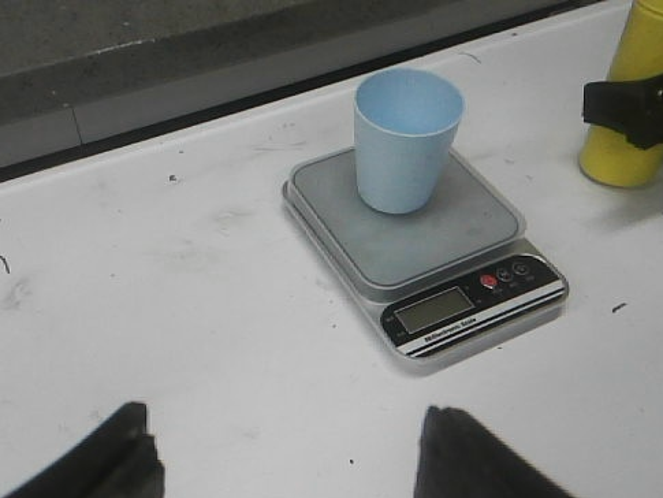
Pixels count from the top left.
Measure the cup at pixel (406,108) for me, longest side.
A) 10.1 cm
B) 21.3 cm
A) 10.1 cm
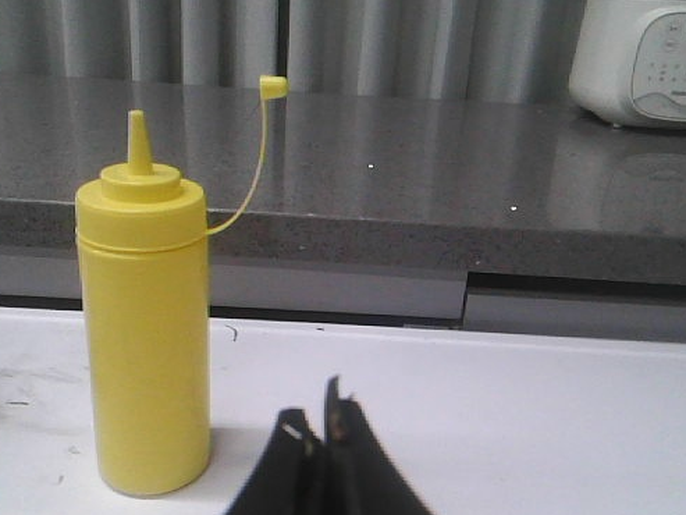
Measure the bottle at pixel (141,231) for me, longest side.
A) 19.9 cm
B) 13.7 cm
A) 19.9 cm
